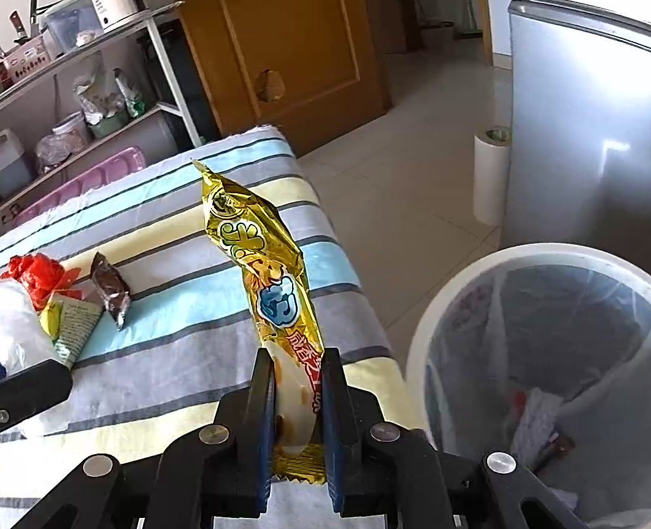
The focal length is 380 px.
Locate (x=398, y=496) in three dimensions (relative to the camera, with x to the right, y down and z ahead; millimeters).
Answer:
(15, 43, 61)

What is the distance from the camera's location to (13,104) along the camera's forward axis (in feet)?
3.036

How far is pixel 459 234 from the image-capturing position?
1000 millimetres

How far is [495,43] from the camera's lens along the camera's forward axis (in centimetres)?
200.3

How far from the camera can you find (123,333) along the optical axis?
0.771ft

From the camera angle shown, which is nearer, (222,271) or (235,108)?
(222,271)

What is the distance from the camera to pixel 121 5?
715mm

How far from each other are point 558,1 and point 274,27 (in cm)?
102.4

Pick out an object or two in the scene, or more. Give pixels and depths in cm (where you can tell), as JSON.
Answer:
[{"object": "silver fridge", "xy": [634, 113]}, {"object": "shelf rack", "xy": [39, 113], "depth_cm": 102.1}, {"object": "white trash bin", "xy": [561, 395], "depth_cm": 33.0}, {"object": "long gold snack wrapper", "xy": [272, 278], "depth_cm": 12.5}]

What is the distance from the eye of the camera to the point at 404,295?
883mm

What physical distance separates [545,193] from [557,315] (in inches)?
17.53

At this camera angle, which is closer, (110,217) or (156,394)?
(156,394)

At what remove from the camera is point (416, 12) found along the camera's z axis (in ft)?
8.101

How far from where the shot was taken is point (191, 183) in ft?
1.246

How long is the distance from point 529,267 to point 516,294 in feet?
0.090

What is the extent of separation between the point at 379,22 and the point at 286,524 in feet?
10.044

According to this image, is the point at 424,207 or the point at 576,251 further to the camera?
the point at 424,207

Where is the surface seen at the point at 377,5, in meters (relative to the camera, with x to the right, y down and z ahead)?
(0.427, -1.931, 2.336)
